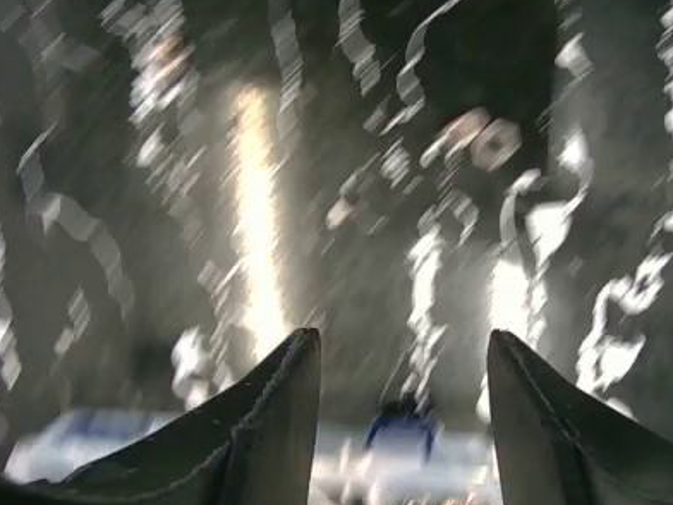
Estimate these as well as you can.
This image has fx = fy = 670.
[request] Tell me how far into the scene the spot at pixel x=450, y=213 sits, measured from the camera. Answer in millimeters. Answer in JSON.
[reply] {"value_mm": 252}
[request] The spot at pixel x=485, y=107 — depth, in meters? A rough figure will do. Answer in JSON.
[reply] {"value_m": 0.24}
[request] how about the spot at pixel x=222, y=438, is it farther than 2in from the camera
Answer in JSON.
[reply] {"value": true}
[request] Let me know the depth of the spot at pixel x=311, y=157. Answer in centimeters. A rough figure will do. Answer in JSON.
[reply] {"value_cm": 26}
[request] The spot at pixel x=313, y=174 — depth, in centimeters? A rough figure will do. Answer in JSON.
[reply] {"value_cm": 26}
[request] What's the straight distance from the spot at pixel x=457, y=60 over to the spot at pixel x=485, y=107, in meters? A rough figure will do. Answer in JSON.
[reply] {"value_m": 0.02}
